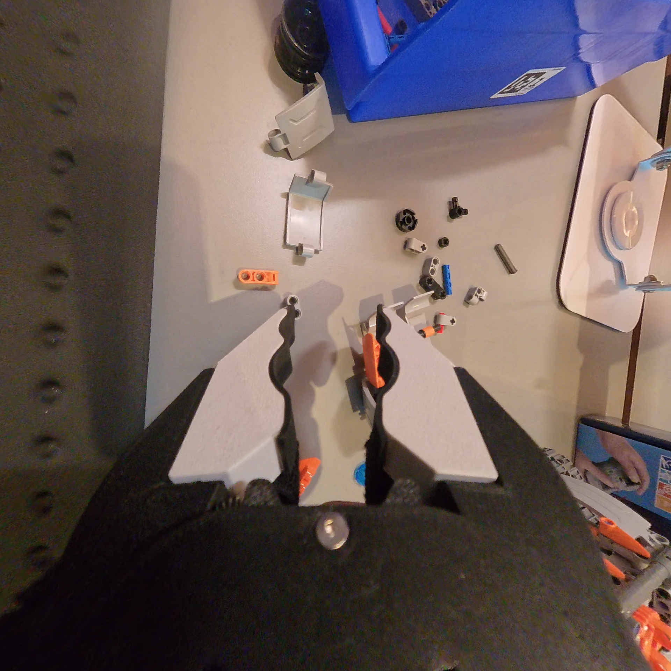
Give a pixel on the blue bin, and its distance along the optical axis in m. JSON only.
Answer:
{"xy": [454, 62], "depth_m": 0.142}

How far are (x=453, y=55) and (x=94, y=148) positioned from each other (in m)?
0.169

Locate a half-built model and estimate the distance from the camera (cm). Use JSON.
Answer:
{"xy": [624, 544], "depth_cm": 17.1}

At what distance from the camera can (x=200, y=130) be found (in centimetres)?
15.2

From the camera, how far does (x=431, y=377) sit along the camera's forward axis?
88 mm

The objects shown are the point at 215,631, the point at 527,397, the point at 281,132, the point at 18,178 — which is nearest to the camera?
the point at 215,631

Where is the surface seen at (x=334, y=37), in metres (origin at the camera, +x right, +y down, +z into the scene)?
(-0.001, -0.155, 0.146)

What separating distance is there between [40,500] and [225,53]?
0.777ft

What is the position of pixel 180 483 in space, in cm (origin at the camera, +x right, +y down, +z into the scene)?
(-3.3, 3.2, 6.0)

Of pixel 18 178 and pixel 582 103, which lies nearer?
pixel 18 178

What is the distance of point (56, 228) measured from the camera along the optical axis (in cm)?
11.7

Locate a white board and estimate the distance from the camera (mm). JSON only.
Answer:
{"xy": [591, 262], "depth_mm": 300}

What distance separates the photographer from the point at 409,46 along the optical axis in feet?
0.387

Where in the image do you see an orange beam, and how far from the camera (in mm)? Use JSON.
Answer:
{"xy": [258, 276], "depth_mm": 168}

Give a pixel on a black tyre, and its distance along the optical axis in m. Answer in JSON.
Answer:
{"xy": [301, 40], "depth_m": 0.153}

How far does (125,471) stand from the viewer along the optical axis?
6.2cm

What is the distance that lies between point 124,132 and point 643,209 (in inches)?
19.79

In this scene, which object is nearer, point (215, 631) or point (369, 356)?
point (215, 631)

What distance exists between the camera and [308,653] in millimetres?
37

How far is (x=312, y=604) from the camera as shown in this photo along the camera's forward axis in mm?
41

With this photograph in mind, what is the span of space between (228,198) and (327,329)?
9.7 cm

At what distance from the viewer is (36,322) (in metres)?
0.116

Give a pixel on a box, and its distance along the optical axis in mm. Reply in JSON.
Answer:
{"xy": [624, 468], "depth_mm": 277}
